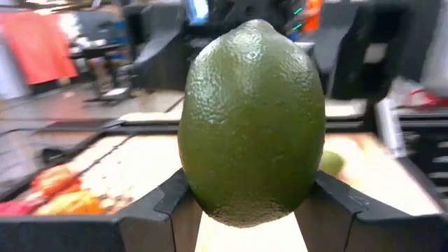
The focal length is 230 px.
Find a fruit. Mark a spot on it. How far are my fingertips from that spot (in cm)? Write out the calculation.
Where the fingertips would meet: at (246, 167), depth ≈ 11.0 cm
Fruit: at (250, 134), depth ≈ 6.9 cm
Ahead = object depth - fingertip depth = 6.9 - 11.0 = -4.1 cm
Right of the fingertips ≈ -0.3 cm
Down from the fingertips ≈ -1.7 cm
Straight-line distance = sqrt(ahead^2 + right^2 + down^2) = sqrt((-4.1)^2 + (-0.3)^2 + (-1.7)^2) = 4.4 cm
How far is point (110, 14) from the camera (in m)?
3.582
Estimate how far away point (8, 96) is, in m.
4.380
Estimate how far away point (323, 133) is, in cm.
7.9
